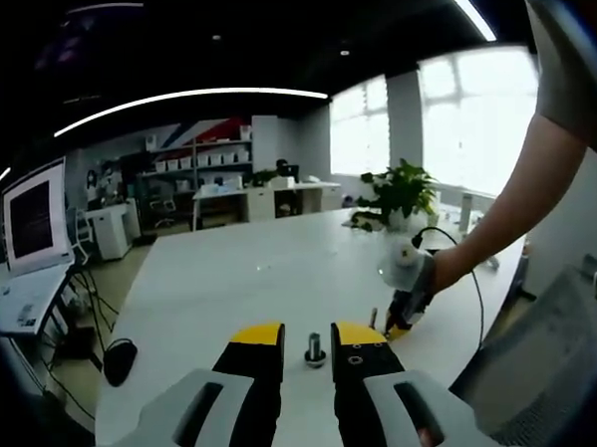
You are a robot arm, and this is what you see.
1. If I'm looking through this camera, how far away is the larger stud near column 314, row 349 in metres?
About 0.29 m
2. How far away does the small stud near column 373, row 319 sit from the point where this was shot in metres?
About 0.36 m
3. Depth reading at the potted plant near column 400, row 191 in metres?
About 0.94 m
